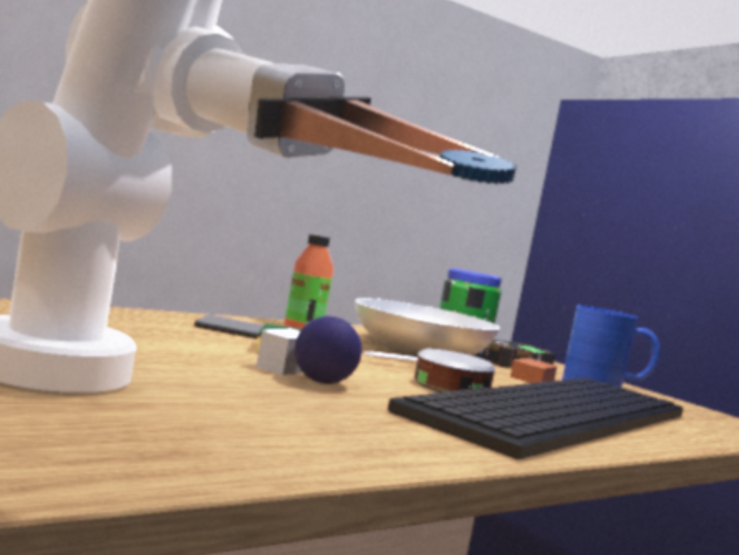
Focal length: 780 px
Input: Need to know if the gear at (479, 166) is further from the camera than the bottle at (310, 284).
[1] No
[2] Yes
Output: 1
Input: How far is the spot at pixel (179, 342) located from the bottle at (310, 284)?
[1] 1088 millimetres
[2] 532 millimetres
[3] 260 millimetres
Output: 3
Input: Would you say the spot at pixel (179, 342) or the bowl at (421, 332) is farther from the camera?
[1] the bowl at (421, 332)
[2] the spot at pixel (179, 342)
Output: 1
Input: What's the depth of the box at (511, 352) in this frame?
[1] 590 millimetres
[2] 320 millimetres
[3] 1091 millimetres
[4] 173 millimetres
Output: 3
Input: From where this photo was taken, how far away is the spot at pixel (111, 234)?
[1] 582 millimetres
[2] 824 millimetres
[3] 1167 millimetres
Output: 1
